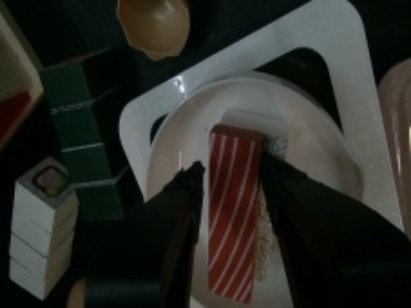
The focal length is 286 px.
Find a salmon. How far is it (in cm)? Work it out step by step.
Position in the image: (237, 218)
Edges: (208, 213), (257, 216)
Apparent size = √((257 − 208)² + (216 − 213)²) = 49 px
Actual size ≈ 2.5 cm
Distance = focal length × actual size ÷ apparent size = 286 × 2.5 ÷ 49 = 14.6 cm
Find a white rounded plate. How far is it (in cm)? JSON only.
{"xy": [319, 155], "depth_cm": 14.7}
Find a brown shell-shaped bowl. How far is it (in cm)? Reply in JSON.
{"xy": [152, 8], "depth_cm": 17.8}
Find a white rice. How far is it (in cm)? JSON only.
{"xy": [276, 134], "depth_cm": 13.9}
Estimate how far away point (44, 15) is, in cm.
21.2
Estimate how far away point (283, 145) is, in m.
0.14
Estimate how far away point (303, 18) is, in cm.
14.0
